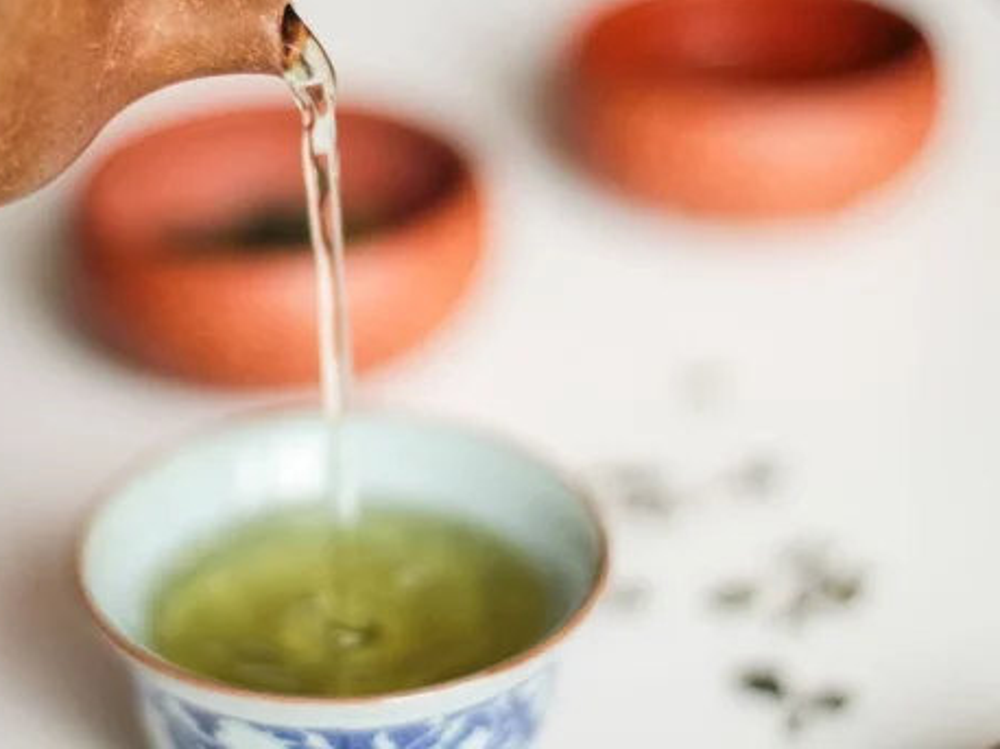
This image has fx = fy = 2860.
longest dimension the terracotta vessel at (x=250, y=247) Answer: About 7.0 cm.
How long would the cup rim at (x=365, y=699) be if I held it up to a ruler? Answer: About 6.7 cm.
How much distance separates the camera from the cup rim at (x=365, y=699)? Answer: About 34.9 cm.
